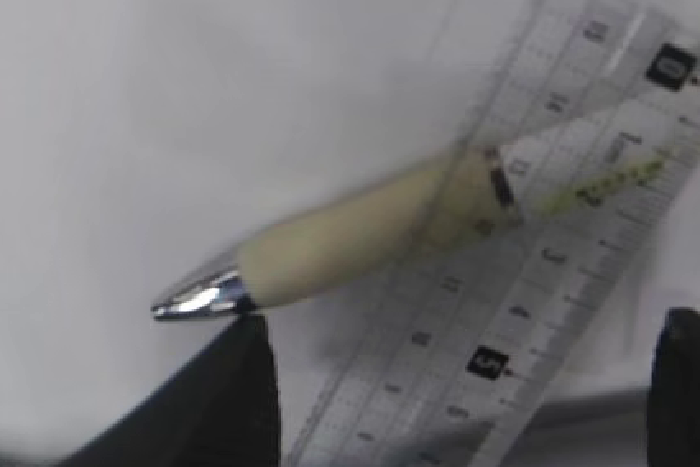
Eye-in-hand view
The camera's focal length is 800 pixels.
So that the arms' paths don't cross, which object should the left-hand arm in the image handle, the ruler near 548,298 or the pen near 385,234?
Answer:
The pen
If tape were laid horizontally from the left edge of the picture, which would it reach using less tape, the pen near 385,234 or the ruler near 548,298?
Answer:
The pen
